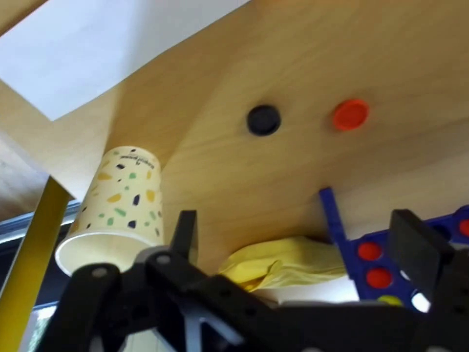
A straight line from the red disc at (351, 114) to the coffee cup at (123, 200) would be 215 millimeters long.
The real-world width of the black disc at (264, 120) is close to 31 millimeters.
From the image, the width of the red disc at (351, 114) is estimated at 34 millimeters.
